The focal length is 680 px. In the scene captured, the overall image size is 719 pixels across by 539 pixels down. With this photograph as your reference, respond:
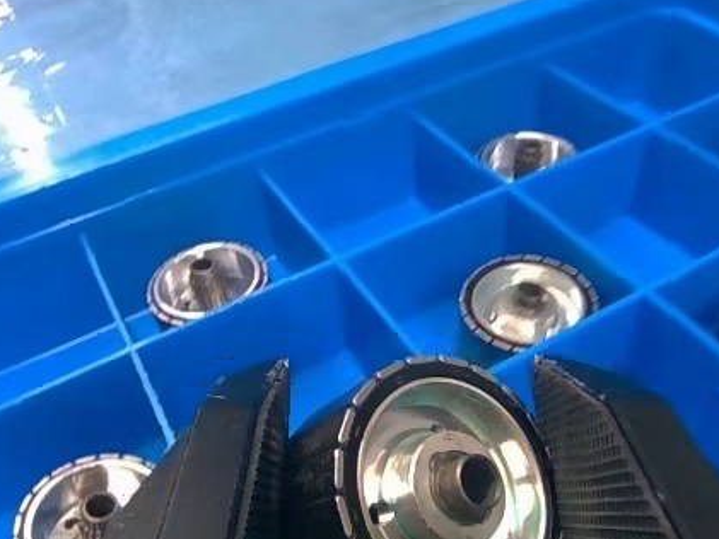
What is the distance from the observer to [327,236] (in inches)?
8.87

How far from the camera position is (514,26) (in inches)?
8.82

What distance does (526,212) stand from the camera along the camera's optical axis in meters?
0.192

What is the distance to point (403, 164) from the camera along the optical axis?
22.7 centimetres

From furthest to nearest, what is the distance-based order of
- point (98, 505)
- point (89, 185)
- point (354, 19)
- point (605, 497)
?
point (354, 19), point (89, 185), point (98, 505), point (605, 497)

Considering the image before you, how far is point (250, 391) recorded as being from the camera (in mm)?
83

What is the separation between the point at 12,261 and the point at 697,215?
0.197 metres

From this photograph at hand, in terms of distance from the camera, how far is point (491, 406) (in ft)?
0.293

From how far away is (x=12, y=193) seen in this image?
0.165 metres

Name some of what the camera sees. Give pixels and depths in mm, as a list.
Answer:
- shiny ribbed metal roller [455, 493]: 75 mm

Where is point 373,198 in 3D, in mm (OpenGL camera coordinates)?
(5, 23, -226)

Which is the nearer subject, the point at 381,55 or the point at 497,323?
the point at 497,323

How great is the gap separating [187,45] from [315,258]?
0.730 ft

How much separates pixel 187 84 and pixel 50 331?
0.566 ft

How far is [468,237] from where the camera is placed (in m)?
0.194

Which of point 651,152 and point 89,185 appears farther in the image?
point 651,152

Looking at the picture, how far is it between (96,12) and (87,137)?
141mm

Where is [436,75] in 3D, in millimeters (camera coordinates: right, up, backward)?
(25, 62, -222)
